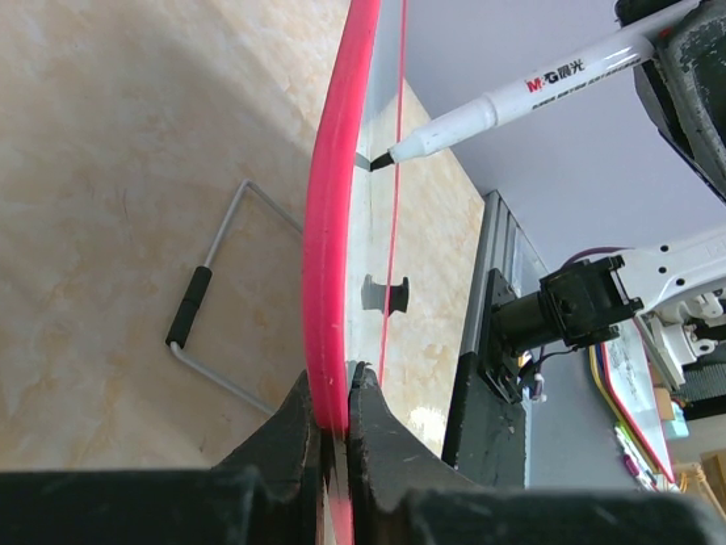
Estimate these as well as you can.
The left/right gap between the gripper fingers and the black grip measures 8 centimeters left.
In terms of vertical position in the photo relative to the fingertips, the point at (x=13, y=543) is further down.
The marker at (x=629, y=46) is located 12 centimeters from the end effector's fingertips.
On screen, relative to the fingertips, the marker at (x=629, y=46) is higher.
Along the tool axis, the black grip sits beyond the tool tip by 9 centimeters.
